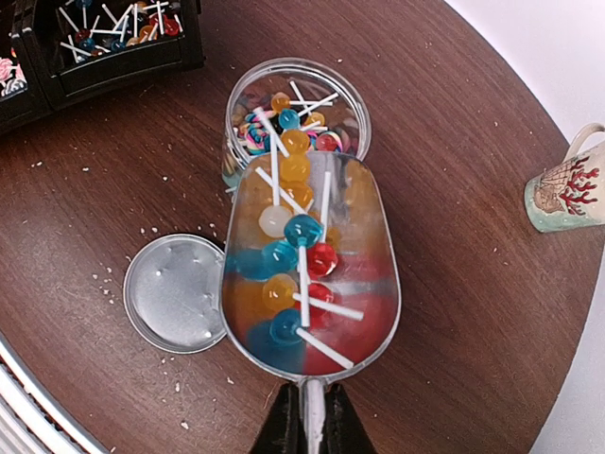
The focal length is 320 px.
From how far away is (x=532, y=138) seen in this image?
1.261 ft

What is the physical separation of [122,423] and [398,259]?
0.271m

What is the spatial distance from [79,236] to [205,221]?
4.16 inches

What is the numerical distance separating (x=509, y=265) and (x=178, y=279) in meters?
0.341

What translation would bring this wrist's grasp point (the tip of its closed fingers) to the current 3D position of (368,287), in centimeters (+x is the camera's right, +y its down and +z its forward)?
(2.0, -3.3, 1.8)

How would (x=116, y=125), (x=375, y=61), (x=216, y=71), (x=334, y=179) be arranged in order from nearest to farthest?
(x=334, y=179)
(x=116, y=125)
(x=216, y=71)
(x=375, y=61)

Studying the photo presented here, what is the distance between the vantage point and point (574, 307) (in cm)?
34.6

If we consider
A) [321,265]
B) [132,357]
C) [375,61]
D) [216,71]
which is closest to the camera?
[321,265]

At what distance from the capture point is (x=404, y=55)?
1.111ft

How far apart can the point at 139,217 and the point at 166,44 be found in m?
0.129

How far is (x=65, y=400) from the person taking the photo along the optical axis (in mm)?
176

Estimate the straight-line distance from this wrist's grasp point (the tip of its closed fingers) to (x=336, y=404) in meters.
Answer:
0.018

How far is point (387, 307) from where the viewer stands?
104 millimetres

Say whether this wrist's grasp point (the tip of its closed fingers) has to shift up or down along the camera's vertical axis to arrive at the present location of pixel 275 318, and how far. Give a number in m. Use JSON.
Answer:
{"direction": "up", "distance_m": 0.024}

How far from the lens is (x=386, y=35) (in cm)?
33.9

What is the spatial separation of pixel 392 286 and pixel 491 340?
26.7cm

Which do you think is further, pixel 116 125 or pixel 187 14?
pixel 116 125

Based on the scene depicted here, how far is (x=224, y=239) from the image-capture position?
240mm

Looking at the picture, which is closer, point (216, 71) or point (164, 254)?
point (164, 254)

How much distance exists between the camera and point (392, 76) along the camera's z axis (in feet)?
1.065

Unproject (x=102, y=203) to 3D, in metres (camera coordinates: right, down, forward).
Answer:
(-0.162, -0.017, 0.218)

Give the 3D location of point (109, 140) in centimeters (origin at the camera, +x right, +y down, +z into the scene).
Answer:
(-16.7, -7.1, 22.9)

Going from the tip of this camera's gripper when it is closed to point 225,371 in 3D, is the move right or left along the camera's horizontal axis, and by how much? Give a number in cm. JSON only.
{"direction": "left", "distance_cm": 6.3}

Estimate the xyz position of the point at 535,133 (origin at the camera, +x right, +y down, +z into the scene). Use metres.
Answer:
(0.348, -0.138, 0.390)

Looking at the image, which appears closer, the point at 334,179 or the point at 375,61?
the point at 334,179

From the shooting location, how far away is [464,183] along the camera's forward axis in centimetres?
32.0

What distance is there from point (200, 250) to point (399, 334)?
18.1cm
